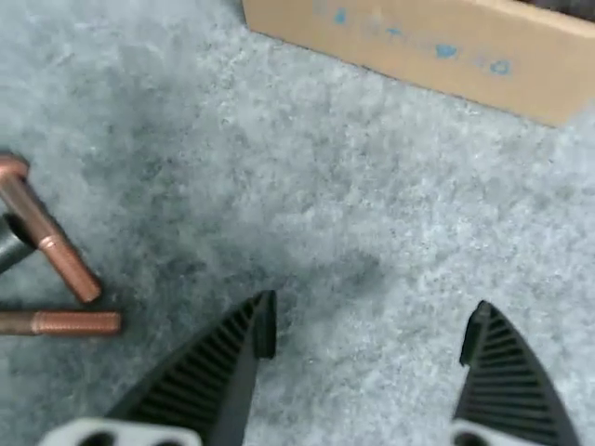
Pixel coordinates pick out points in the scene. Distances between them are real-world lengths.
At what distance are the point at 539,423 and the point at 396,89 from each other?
149mm

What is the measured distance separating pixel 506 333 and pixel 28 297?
165 mm

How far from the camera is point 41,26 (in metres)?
0.198

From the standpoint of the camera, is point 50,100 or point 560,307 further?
point 50,100

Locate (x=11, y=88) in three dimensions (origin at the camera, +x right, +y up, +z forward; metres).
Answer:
(-0.133, 0.060, 0.187)

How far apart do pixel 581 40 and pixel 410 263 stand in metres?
0.096

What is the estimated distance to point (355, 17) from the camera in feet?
0.548

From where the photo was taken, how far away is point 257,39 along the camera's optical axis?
198 mm

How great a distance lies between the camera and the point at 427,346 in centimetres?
15.6

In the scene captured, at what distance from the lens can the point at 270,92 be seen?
18.9 cm

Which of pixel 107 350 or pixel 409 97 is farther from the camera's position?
pixel 409 97

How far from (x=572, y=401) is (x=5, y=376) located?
205 mm

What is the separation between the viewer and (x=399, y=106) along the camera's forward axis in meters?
0.187

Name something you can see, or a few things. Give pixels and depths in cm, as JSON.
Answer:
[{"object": "bolts", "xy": [51, 240], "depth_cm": 15.9}]

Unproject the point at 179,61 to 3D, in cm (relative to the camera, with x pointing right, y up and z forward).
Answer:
(-5.9, 7.4, 19.3)

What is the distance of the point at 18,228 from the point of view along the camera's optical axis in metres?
0.158

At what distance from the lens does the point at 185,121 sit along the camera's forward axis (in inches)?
7.22
